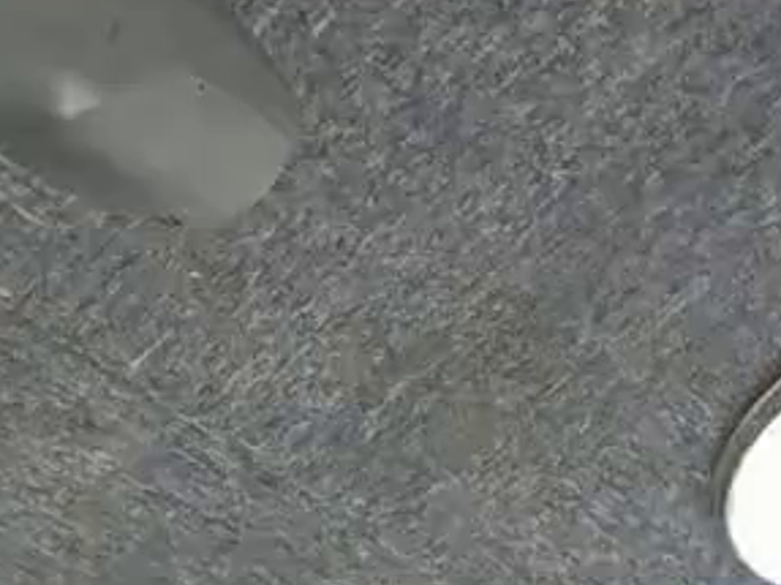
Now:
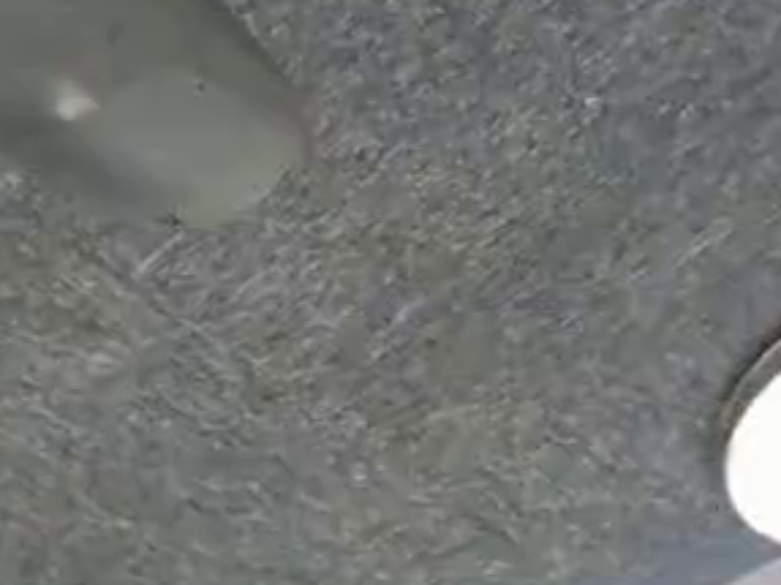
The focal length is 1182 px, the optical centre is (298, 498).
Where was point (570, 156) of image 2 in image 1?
[543, 228]
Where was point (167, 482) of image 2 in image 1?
[175, 573]
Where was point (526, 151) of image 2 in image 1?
[500, 226]
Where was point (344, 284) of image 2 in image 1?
[333, 367]
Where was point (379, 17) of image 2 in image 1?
[345, 111]
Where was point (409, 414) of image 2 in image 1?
[409, 489]
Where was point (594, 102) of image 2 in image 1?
[561, 174]
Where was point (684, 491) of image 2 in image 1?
[689, 544]
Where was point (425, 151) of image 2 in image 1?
[402, 233]
